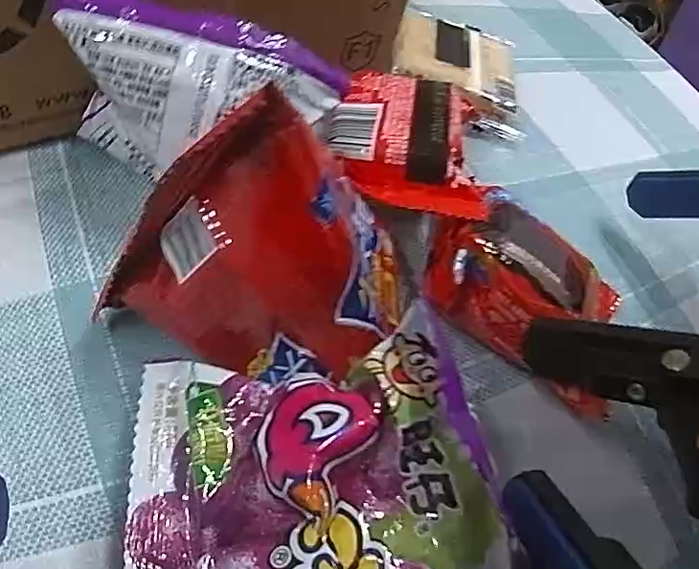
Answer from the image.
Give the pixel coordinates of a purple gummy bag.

(317,542)

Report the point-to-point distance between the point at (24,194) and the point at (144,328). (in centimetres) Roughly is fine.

7cm

